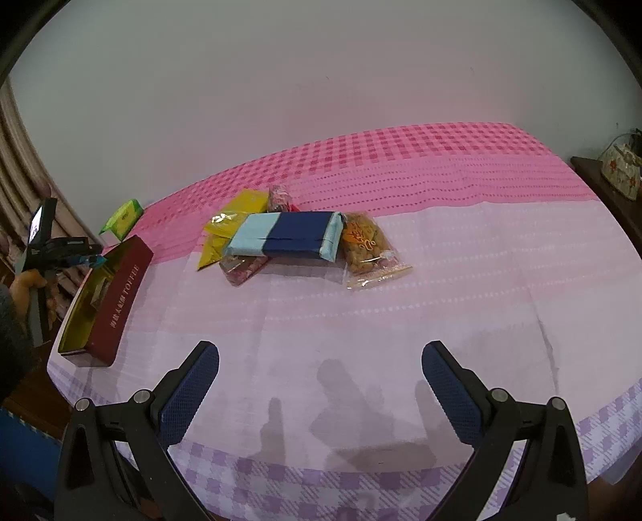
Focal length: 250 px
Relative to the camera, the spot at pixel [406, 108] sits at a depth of 39 centimeters.
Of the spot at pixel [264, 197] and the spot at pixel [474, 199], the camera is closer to the spot at pixel [474, 199].
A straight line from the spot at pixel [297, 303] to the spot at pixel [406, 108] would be 44 centimeters long.
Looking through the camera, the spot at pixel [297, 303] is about 22 centimeters away.
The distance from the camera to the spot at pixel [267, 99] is 40 centimeters.
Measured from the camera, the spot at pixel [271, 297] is 23 centimeters away.
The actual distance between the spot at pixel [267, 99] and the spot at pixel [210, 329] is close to 44 centimeters.
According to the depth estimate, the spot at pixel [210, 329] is 23 centimeters from the camera.
